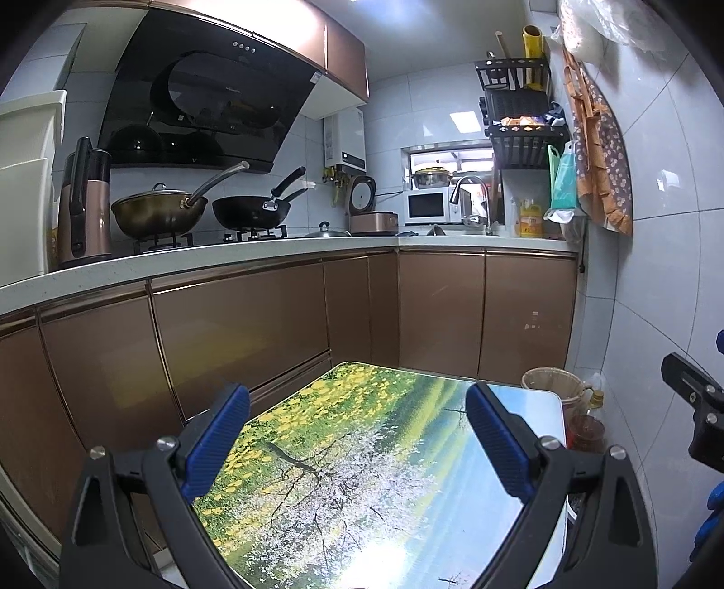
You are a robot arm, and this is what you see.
| nearer item, pixel (508, 221) vs pixel (415, 459) | pixel (415, 459) |
| estimated depth of pixel (126, 220) | 550 mm |
| pixel (161, 108) camera depth | 609 mm |
| pixel (434, 113) depth | 1590 mm |
| camera-to-pixel (516, 337) distance | 1152 mm |
| pixel (484, 467) depth | 341 mm |
